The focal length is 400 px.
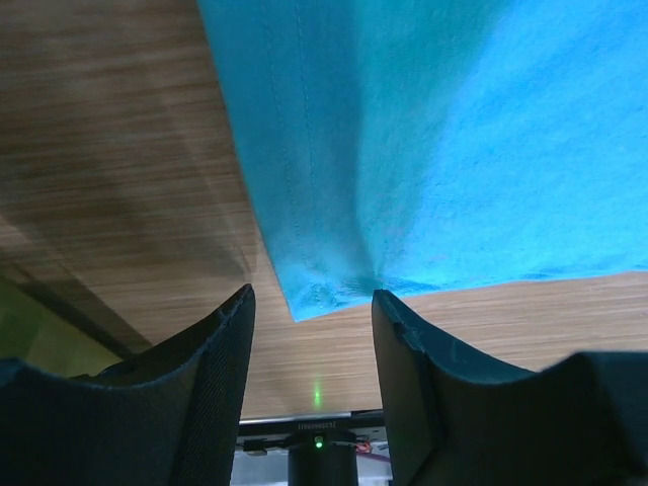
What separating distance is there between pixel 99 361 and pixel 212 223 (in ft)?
0.214

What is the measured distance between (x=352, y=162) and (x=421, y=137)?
0.019 metres

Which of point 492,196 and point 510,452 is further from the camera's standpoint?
point 492,196

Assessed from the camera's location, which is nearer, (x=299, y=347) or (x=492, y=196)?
(x=492, y=196)

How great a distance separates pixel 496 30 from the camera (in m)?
0.079

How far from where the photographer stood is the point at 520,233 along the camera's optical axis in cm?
13.6

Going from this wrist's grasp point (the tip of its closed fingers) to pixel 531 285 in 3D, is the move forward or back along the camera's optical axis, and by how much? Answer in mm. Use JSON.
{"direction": "forward", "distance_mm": 20}

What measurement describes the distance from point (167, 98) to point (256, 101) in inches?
0.79

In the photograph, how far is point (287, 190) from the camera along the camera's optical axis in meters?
0.114

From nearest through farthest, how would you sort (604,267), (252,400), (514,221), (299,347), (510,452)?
(510,452) → (514,221) → (604,267) → (299,347) → (252,400)

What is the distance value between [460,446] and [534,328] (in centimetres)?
17.2

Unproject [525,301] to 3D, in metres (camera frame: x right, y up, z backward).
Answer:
(0.093, -0.026, -0.182)

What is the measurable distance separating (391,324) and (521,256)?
0.070 metres

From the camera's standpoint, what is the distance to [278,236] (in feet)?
0.428

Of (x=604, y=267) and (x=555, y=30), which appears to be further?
(x=604, y=267)

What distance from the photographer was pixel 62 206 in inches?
4.57

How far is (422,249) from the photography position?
14.0 centimetres

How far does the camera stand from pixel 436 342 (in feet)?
0.302

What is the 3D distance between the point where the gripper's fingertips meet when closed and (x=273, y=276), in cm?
1.8

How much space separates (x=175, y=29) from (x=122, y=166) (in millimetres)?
43

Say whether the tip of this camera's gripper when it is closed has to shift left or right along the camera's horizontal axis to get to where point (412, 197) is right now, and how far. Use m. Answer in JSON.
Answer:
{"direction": "right", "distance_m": 0.030}

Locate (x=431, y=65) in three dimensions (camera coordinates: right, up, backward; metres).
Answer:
(0.023, 0.039, -0.085)

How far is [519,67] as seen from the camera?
0.282 ft

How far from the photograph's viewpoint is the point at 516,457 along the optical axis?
0.162 ft

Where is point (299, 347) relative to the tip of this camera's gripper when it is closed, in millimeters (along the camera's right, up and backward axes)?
(-11, -37, -65)

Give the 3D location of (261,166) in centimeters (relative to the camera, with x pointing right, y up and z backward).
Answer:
(-1.7, 2.1, -10.6)

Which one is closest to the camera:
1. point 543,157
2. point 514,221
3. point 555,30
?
point 555,30
